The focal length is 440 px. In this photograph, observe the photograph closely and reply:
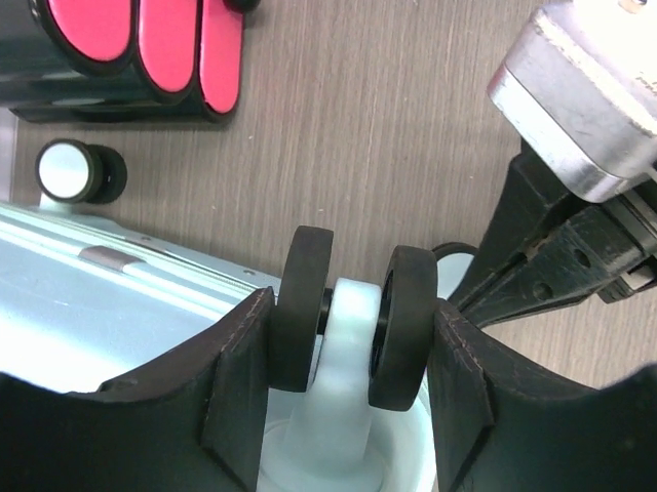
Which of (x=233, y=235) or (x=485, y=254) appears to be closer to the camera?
(x=485, y=254)

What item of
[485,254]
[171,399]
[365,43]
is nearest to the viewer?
[171,399]

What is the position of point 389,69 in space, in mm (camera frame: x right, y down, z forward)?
(48, -137, 340)

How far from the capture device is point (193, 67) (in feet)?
1.037

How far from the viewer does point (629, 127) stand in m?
0.082

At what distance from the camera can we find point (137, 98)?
300 mm

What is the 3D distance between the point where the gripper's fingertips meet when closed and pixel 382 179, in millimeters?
212

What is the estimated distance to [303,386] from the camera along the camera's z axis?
5.11 inches

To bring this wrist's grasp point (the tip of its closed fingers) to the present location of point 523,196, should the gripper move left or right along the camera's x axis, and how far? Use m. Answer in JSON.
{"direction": "right", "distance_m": 0.063}

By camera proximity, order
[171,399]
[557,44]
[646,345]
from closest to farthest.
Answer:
1. [171,399]
2. [557,44]
3. [646,345]

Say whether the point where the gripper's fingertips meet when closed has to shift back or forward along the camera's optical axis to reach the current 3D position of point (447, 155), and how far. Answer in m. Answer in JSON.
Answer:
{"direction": "forward", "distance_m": 0.179}

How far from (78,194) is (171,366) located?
13.85 inches

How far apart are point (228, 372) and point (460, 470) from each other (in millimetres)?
53

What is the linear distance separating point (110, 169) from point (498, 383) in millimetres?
413

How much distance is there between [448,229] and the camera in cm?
33.0

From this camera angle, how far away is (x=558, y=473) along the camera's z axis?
0.172 ft

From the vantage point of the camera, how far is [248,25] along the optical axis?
37.6 cm

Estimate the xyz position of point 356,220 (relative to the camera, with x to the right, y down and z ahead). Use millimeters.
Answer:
(23, -20, 353)

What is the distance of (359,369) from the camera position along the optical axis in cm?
13.3

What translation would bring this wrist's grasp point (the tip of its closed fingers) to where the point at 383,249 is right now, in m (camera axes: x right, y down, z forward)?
(0.037, -0.016, 0.198)

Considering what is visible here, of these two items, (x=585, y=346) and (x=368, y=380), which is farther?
(x=585, y=346)

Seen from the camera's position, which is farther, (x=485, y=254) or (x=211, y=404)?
(x=485, y=254)

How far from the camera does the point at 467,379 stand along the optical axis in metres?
0.084

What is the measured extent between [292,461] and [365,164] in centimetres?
25.3

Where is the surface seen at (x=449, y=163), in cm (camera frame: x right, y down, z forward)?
(9.1, -6.2, 32.8)

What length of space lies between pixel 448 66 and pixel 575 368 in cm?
24.0

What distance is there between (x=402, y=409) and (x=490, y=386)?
6.4cm
